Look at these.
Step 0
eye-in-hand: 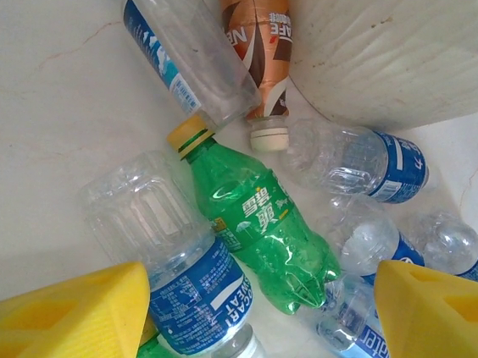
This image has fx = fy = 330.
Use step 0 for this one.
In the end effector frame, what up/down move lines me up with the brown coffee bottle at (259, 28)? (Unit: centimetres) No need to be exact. up by 5
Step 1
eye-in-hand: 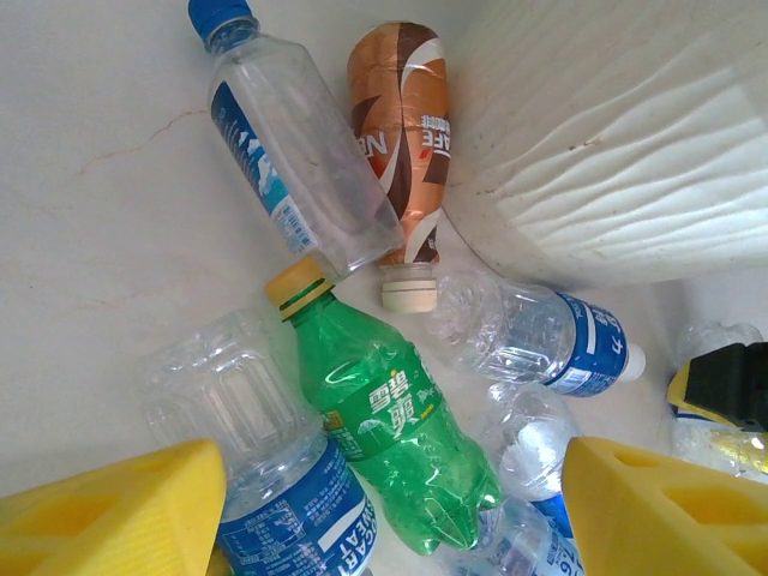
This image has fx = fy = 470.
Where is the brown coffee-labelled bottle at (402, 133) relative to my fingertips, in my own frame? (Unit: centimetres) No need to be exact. right by 1, up by 4 and forward by 20
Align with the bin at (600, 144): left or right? right
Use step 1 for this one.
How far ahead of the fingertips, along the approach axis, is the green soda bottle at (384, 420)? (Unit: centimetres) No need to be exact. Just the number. 10
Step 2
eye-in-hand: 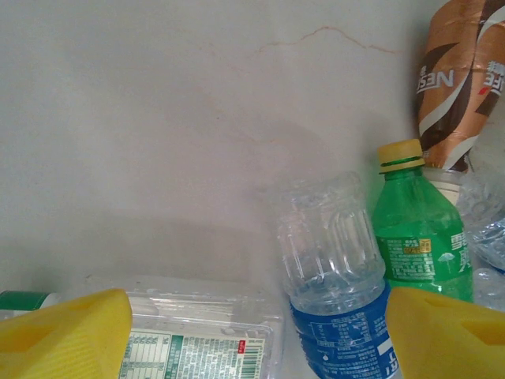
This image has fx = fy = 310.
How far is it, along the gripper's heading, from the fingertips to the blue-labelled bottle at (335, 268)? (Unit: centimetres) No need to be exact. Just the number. 7
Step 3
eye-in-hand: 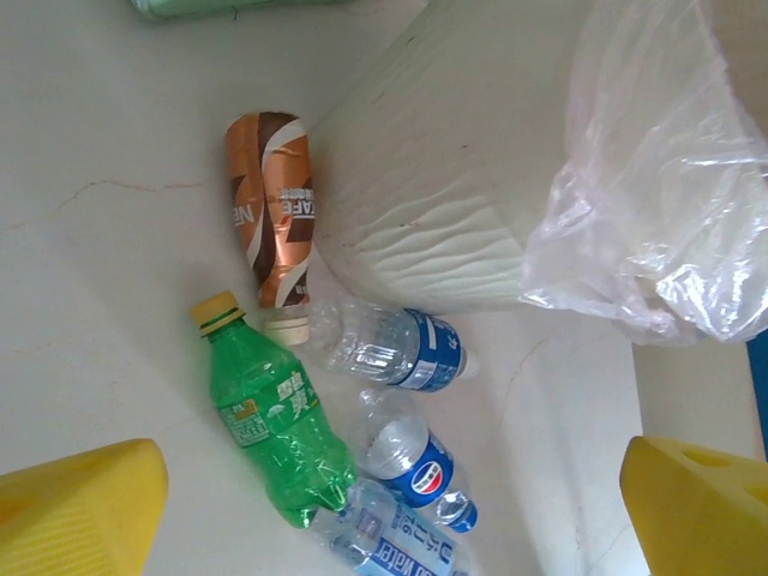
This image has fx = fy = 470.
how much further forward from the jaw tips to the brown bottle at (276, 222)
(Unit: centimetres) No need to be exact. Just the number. 24
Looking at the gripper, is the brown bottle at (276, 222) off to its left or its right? left
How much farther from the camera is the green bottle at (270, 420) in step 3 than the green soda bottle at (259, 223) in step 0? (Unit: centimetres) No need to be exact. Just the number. 6
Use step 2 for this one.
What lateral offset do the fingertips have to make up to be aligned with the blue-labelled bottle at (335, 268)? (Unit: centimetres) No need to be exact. right by 4
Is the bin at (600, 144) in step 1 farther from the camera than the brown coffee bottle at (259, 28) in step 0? no
